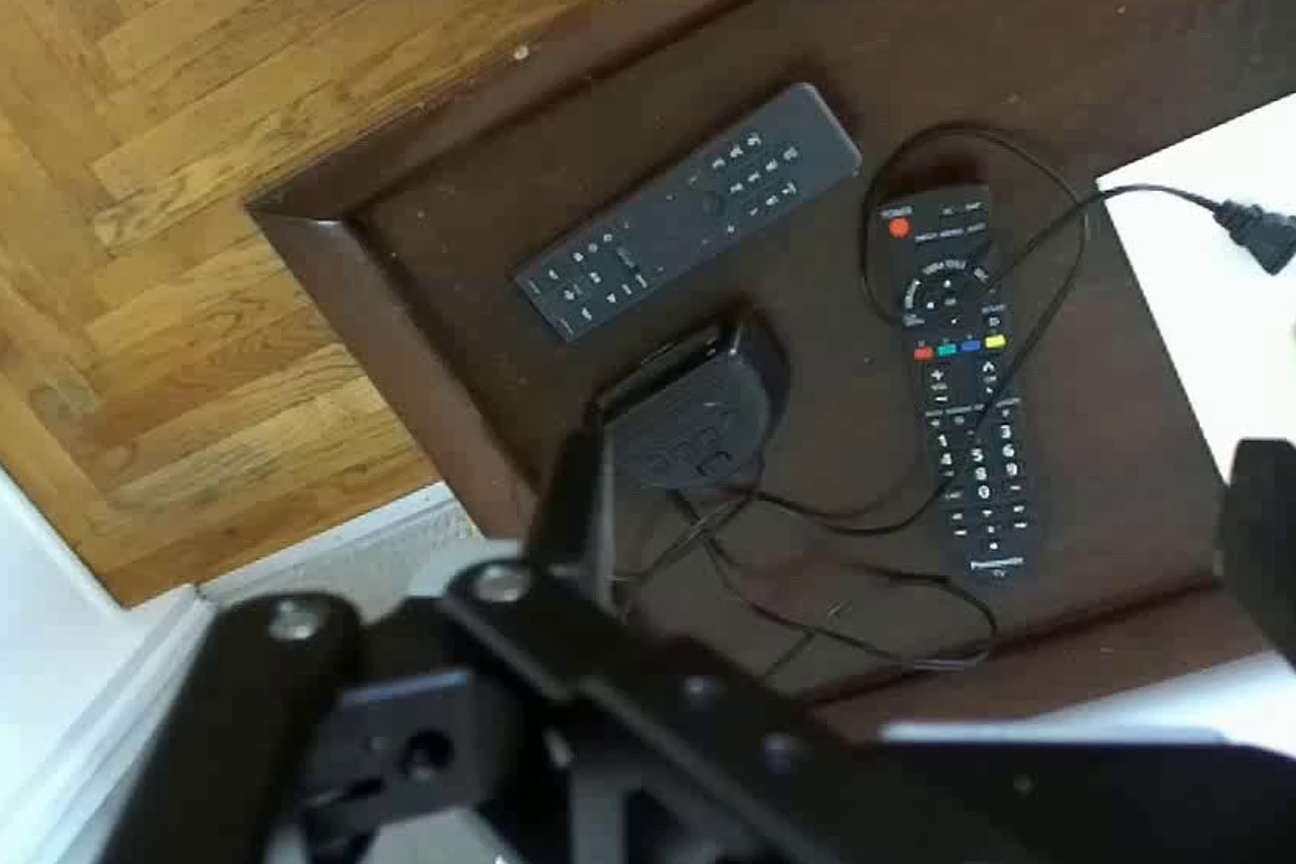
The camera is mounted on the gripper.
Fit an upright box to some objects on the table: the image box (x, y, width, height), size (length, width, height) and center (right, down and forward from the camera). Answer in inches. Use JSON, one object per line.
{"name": "black remote control", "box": [514, 84, 346, 257], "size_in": [6.5, 1.7, 1.0], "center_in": [0.6, -3.9, 20.1]}

